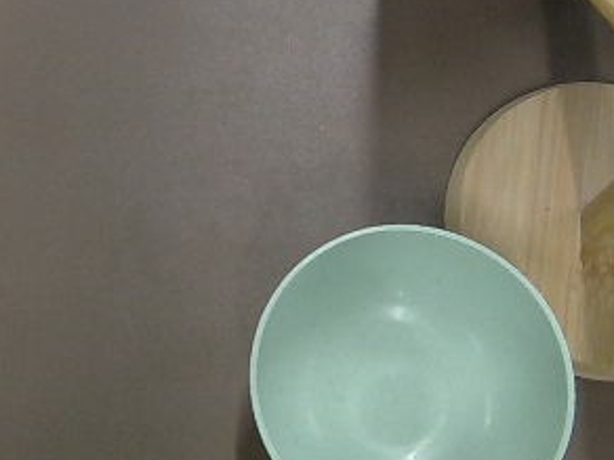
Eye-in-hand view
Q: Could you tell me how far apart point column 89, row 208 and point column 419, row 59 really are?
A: around 19.0 cm
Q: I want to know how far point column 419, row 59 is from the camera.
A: around 51.9 cm
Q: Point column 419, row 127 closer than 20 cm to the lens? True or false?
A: false
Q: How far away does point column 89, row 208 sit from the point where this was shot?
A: around 48.3 cm
